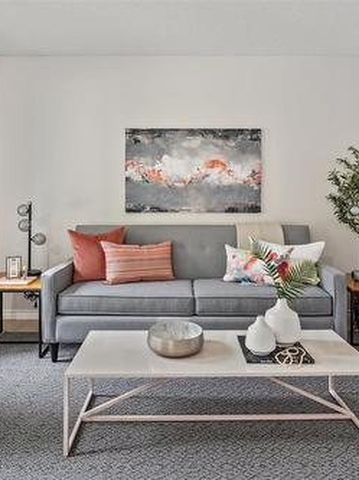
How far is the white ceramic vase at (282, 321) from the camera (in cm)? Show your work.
Opposite edges: (276, 300), (299, 341)
Actual size ≈ 23.8 cm
Size in the image = √((299 − 276)² + (341 − 300)²) = 47 px
Focal length ≈ 420 px
Distance = focal length × actual size ÷ size in the image = 420 × 23.8 ÷ 47 = 212.7 cm
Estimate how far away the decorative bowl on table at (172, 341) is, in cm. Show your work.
Opposite edges: (147, 339), (204, 339)
Actual size ≈ 27.7 cm
Size in the image = 204 − 147 = 57 px
Distance = focal length × actual size ÷ size in the image = 420 × 27.7 ÷ 57 = 204.1 cm
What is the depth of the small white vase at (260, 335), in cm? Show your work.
Opposite edges: (260, 315), (260, 356)
Actual size ≈ 19.6 cm
Size in the image = 356 − 315 = 41 px
Distance = focal length × actual size ÷ size in the image = 420 × 19.6 ÷ 41 = 200.8 cm
